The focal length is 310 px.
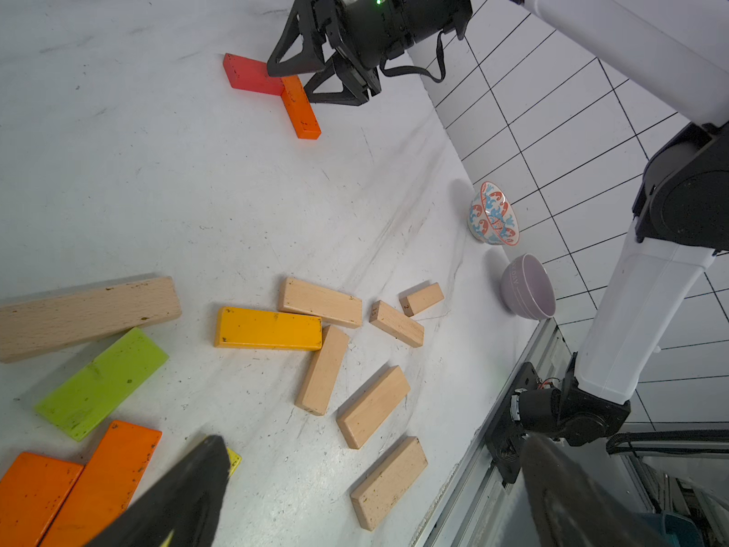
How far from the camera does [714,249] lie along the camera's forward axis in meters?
0.24

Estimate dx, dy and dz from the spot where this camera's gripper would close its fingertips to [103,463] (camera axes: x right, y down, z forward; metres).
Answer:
(-0.152, 0.052, 0.083)

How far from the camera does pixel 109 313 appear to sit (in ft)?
0.66

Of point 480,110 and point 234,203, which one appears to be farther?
point 480,110

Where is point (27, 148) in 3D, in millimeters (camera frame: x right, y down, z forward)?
(-230, -80, 213)

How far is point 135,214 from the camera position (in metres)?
0.24

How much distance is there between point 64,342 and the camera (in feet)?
0.61

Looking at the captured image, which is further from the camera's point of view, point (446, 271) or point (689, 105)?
point (446, 271)

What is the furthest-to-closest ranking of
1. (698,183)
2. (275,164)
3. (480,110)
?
1. (480,110)
2. (275,164)
3. (698,183)

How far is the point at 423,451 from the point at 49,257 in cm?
36.6

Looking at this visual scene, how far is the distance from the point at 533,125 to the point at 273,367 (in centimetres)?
63.3

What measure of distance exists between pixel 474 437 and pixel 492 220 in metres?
0.35

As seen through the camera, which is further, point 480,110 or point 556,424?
point 480,110

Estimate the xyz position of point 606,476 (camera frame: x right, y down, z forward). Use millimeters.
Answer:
(470, 369, 589)

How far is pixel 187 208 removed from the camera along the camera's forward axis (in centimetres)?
26.8

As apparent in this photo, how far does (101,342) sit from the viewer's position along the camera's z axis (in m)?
0.20

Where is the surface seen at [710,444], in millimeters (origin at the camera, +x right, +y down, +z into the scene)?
(615, 285, 537)

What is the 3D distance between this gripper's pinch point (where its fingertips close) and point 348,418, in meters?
0.20

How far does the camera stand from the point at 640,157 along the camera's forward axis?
517 mm

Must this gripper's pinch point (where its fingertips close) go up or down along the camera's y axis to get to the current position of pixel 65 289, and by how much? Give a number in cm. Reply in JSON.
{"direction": "up", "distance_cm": 4.1}

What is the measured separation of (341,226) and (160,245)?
7.55 inches

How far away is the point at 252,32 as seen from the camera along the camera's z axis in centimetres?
38.6

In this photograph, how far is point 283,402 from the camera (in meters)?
0.27

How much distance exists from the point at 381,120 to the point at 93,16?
1.168 ft

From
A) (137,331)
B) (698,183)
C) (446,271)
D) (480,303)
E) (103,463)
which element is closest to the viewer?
(103,463)

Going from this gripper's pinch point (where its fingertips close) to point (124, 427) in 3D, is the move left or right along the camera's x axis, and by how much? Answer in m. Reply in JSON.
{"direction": "left", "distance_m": 0.148}

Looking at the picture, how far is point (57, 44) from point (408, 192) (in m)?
0.40
